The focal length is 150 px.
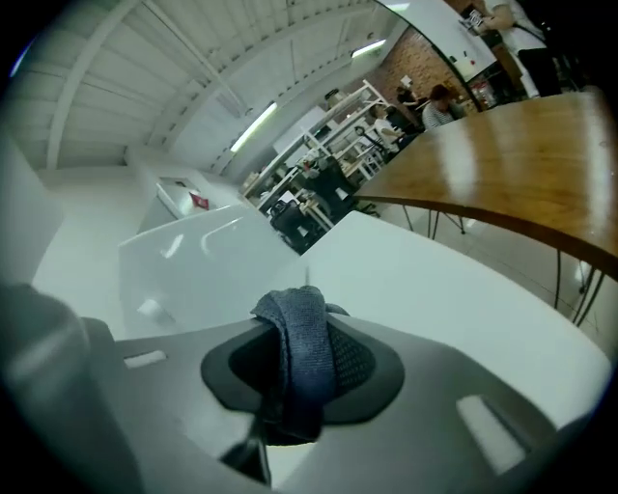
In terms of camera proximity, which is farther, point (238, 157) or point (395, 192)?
point (238, 157)

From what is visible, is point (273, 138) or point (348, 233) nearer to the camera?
point (348, 233)

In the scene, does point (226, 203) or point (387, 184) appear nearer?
point (387, 184)

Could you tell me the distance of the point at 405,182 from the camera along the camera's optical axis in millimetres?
399

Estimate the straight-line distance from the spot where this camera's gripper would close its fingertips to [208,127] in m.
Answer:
2.938

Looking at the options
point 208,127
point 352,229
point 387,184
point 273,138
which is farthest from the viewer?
point 273,138

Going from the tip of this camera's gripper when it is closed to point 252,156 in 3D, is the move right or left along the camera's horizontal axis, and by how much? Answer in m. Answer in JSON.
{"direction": "left", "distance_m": 1.268}

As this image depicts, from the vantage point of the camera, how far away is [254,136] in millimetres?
2670

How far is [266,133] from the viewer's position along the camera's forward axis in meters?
2.696

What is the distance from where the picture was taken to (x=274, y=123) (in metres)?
2.599

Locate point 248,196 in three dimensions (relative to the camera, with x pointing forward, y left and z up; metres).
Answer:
(2.903, 1.263, 1.035)

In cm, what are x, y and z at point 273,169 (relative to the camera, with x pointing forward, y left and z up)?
(278.3, 70.8, 156.3)

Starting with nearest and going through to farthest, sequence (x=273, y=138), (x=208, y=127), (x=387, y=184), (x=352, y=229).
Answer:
(x=352, y=229), (x=387, y=184), (x=208, y=127), (x=273, y=138)

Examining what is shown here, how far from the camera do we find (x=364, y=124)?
319.0cm

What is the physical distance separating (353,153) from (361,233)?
3.234m

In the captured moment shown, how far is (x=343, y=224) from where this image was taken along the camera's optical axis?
18.36 inches

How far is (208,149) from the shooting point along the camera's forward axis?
6.830 ft

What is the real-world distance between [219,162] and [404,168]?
3.482 meters

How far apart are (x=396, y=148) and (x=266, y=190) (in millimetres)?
2613

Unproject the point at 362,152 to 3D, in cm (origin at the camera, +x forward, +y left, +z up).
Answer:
(208.2, -88.9, 150.6)

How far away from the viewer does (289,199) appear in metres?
2.575

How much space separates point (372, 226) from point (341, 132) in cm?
319.2

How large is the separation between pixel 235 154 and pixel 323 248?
11.333 feet

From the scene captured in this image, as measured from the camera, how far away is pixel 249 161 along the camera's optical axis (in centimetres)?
300.2

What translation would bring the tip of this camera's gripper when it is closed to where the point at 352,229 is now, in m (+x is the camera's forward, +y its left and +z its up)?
(0.291, -0.132, 0.097)

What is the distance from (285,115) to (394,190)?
3.466 meters
